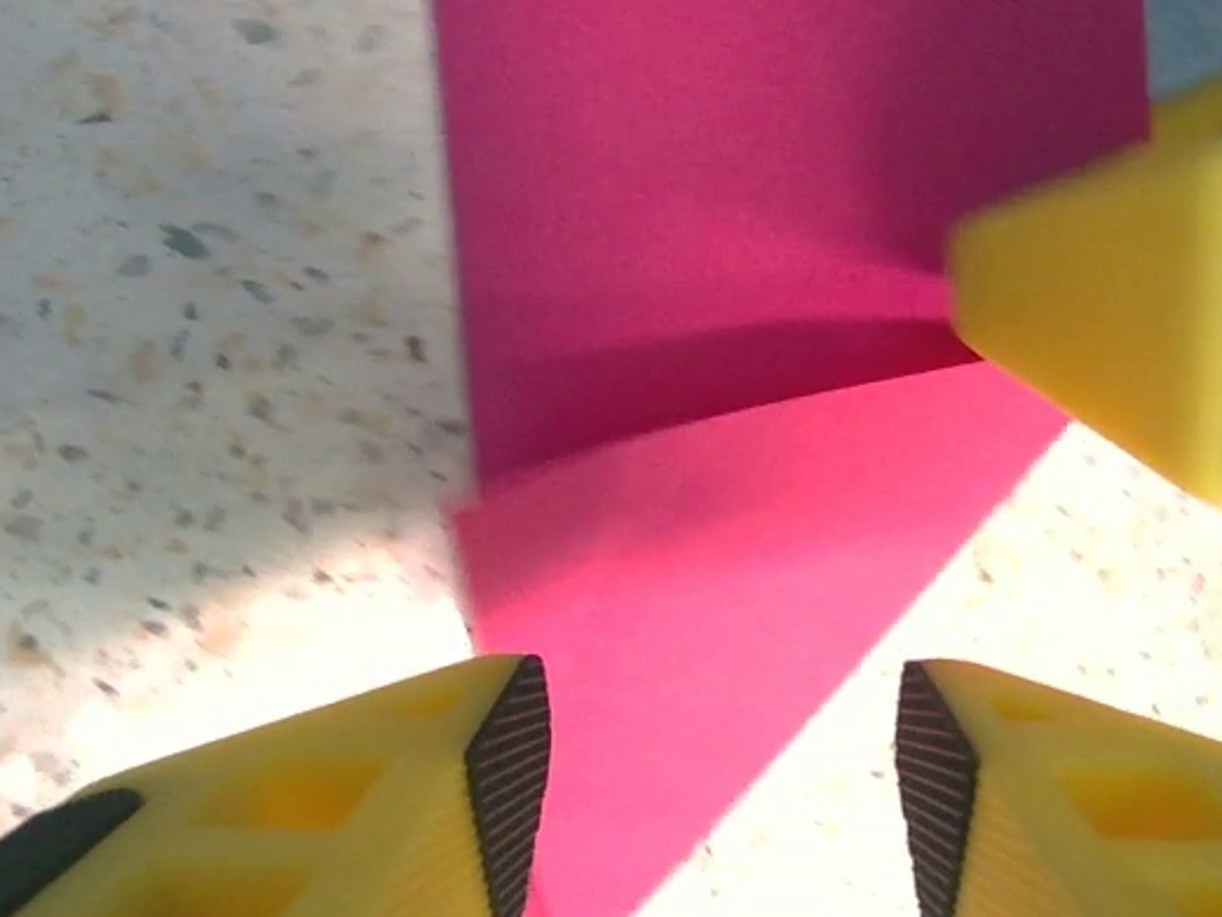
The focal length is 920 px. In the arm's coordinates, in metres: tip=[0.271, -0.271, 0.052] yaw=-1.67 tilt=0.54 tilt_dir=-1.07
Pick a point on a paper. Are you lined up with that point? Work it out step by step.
Paper: at (754, 38)
Spot straight below the gripper: (592, 555)
Offset right in the picture ≈ 0.023 m
Offset up in the picture ≈ 0.072 m
Picture right, in the arm's axes = (cos(yaw), sin(yaw)) = (cos(-1.67), sin(-1.67)) = (-0.099, -0.995)
Picture up, in the arm's axes = (-sin(yaw), cos(yaw)) = (0.995, -0.099)
Move = offset right · picture right + offset up · picture up = 0.023 · (-0.099, -0.995) + 0.072 · (0.995, -0.099) = (0.069, -0.030) m
Goal = tip + move = (0.271, -0.271) + (0.069, -0.030) = (0.340, -0.301) m
Length of the move = √(0.069² + (-0.030)²) = 0.075 m
Lined up (within 0.02 m)? 0.075 ≥ 0.02, so no
